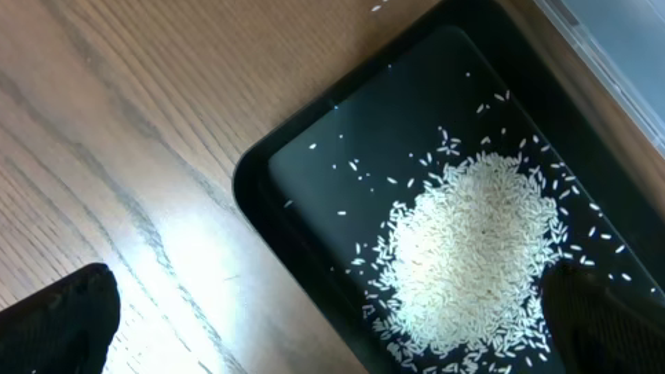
Would you need to slide right to line up with the black tray at x=459, y=59? Yes or no?
Yes.
What's the forward offset of the black tray at x=459, y=59 from the fingertips along the tool axis (cm)?
20.9 centimetres.
